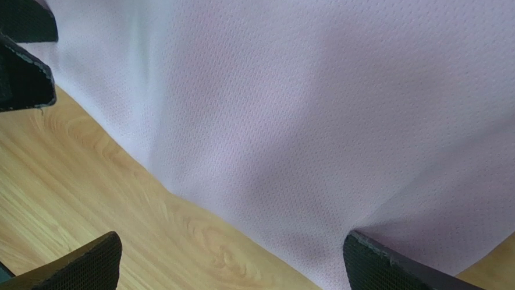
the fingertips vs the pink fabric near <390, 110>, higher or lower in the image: lower
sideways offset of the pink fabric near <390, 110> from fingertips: right: 5.3 centimeters
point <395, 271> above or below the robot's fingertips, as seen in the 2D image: below
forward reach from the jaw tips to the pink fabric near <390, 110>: 2.1 centimeters
